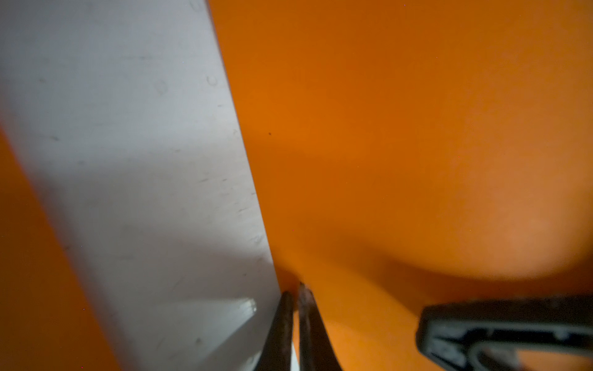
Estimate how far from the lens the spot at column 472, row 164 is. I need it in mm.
~50 mm

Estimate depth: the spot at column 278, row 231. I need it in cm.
~9.0 cm

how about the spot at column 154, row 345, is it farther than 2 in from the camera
yes

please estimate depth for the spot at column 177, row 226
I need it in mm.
~75 mm

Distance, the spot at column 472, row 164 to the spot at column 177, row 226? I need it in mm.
~91 mm

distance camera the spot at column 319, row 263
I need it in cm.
~8.6 cm

